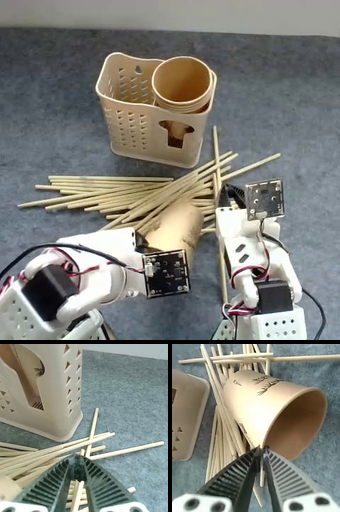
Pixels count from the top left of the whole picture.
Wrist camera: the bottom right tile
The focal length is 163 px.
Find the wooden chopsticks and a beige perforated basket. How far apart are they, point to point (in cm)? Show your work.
Wooden chopsticks: at (222, 415), depth ≈ 24.0 cm
Beige perforated basket: at (184, 410), depth ≈ 23.9 cm
Offset across the image ≈ 5.6 cm
Depth offset = 24.0 − 23.9 = 0.1 cm
Distance = √(offset across the image² + depth offset²) = √(5.6² + 0.1²) = 5.6 cm
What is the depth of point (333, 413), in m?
0.190
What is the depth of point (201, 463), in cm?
26.9
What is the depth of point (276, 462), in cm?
10.8
